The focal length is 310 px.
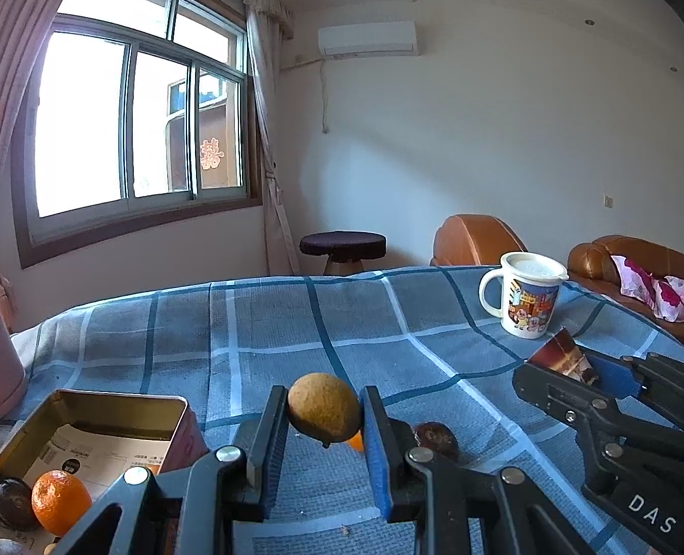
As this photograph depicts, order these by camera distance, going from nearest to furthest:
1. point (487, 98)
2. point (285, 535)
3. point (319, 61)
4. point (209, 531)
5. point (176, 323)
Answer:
point (209, 531) → point (285, 535) → point (176, 323) → point (487, 98) → point (319, 61)

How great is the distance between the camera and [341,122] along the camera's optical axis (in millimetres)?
2371

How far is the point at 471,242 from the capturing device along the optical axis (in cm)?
129.0

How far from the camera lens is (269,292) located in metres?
0.385

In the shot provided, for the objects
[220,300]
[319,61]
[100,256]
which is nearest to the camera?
[220,300]

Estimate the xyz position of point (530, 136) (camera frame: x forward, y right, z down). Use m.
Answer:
(2.023, 1.552, -1.204)

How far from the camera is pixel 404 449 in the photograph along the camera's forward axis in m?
0.079

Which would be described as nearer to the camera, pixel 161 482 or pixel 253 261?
pixel 161 482

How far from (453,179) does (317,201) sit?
115.2cm

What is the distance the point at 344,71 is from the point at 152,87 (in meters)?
1.585

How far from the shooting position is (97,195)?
3.384 feet

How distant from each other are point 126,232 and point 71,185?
348 mm

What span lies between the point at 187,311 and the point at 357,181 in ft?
7.613

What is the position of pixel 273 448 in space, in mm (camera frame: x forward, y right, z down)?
(78, -19, 49)

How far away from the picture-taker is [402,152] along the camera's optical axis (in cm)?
234.0

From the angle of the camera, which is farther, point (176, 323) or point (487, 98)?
point (487, 98)

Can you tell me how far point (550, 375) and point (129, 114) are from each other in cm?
168.3

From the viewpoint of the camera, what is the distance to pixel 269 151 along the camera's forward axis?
2.247 m

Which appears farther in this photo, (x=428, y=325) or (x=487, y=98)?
(x=487, y=98)

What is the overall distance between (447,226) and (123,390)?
173.5cm

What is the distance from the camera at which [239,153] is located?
7.013 feet

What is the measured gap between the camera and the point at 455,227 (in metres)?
1.525

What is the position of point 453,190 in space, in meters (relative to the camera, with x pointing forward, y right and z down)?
(2.332, 0.901, -0.712)
